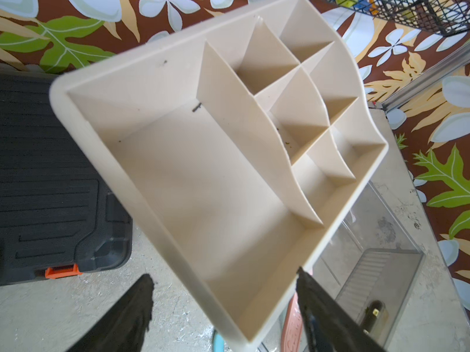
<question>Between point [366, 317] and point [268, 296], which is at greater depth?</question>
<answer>Point [366, 317]</answer>
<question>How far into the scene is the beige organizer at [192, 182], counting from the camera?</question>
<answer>Approximately 145 millimeters</answer>
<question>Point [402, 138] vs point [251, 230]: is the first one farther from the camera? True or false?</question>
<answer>True</answer>
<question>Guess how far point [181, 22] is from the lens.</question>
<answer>Approximately 341 millimeters</answer>
